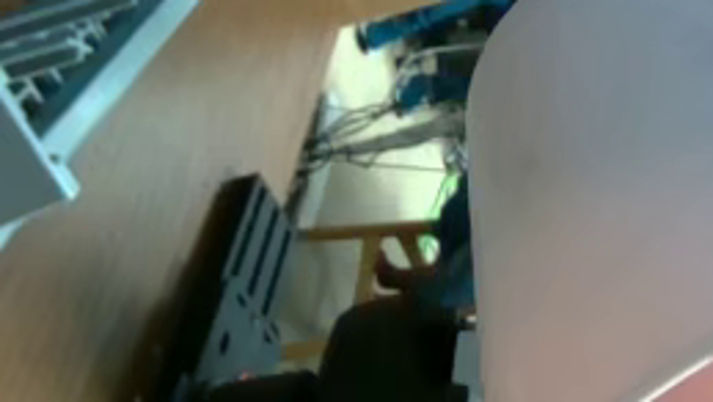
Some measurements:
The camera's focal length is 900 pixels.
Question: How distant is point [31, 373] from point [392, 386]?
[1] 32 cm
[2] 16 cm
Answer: 2

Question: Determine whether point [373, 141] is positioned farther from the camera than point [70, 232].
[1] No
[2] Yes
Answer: 2

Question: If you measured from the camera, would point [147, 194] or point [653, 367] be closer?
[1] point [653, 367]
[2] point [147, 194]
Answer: 1

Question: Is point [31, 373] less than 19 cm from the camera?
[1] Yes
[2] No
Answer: 2

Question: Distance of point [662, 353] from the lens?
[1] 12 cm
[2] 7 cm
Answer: 2

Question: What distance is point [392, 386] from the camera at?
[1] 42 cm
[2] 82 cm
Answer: 1

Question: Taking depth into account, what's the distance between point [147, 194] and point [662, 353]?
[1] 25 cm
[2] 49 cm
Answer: 2

